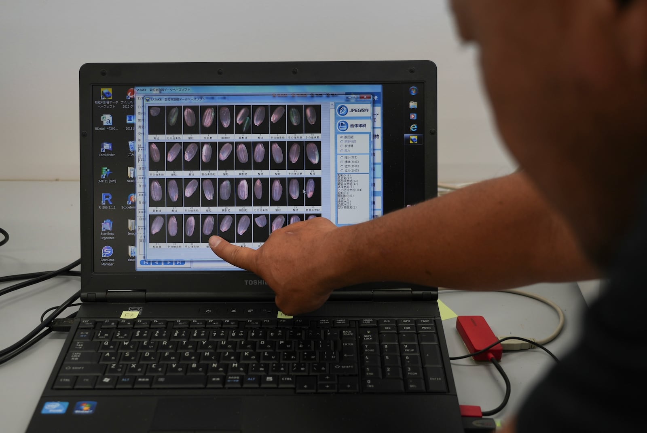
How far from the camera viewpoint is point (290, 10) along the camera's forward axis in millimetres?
1083

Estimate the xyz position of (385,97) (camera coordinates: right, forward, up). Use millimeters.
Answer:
(90, 720, 174)

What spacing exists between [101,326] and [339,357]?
12.7 inches

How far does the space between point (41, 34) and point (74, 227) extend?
452 mm

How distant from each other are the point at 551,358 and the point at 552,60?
53 centimetres

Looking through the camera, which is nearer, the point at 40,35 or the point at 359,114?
the point at 359,114

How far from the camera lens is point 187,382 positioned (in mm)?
573

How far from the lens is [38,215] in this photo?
1089 mm

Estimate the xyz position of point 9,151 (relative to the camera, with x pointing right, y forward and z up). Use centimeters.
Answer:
(-77, 121, 16)

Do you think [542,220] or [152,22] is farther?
[152,22]

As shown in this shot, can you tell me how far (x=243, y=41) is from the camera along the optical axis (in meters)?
1.11

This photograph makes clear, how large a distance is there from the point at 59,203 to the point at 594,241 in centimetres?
114

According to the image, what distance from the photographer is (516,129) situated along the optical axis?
0.97ft

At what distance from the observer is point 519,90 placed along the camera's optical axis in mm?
281

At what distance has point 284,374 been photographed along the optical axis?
583 mm

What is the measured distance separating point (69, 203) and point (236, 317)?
679 millimetres

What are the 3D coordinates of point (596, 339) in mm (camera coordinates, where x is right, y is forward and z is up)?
(126, 226, -57)

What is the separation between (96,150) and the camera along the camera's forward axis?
0.72 m

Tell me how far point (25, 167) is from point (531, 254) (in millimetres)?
1197

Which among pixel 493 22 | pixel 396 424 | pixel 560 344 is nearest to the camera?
pixel 493 22

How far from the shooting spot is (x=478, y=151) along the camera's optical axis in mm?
1198

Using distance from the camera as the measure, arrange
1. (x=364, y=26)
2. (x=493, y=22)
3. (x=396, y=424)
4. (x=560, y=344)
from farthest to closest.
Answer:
(x=364, y=26), (x=560, y=344), (x=396, y=424), (x=493, y=22)

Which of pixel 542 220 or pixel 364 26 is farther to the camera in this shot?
pixel 364 26
